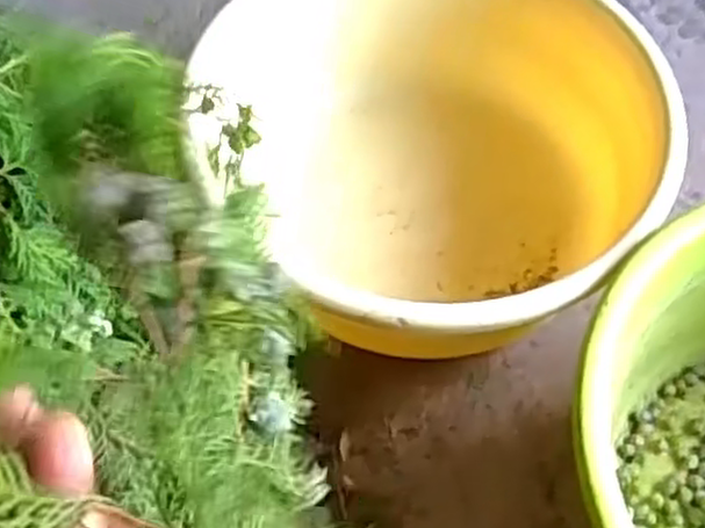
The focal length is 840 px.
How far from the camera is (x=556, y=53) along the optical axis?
2.747 feet

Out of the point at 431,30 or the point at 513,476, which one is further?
the point at 431,30

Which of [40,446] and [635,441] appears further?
[635,441]

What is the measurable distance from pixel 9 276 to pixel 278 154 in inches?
14.57

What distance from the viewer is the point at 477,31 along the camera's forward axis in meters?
0.859

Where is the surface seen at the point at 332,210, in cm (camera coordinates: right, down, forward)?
(-2.1, -5.7, 90.7)

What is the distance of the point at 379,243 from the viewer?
878 millimetres

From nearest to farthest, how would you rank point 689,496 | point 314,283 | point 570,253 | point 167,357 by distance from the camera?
point 167,357, point 314,283, point 689,496, point 570,253

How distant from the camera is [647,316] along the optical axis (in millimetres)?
674

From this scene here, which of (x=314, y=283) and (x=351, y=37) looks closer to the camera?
(x=314, y=283)

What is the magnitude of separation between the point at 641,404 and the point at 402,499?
0.241 m

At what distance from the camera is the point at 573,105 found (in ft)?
2.765

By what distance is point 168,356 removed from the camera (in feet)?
0.979

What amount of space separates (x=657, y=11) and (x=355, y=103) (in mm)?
460

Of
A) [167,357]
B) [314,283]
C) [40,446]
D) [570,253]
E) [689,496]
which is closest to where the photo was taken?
[40,446]

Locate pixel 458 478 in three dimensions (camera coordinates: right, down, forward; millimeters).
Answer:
(97, 197, 764)

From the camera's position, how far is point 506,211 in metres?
0.886

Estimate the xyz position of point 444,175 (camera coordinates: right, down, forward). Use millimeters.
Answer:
(99, -95, 900)

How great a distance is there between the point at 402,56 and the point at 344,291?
32.9 centimetres

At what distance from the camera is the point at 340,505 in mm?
744

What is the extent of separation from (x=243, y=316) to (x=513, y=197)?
62.3 cm

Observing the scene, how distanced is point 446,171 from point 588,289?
282mm

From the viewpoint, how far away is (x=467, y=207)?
897mm
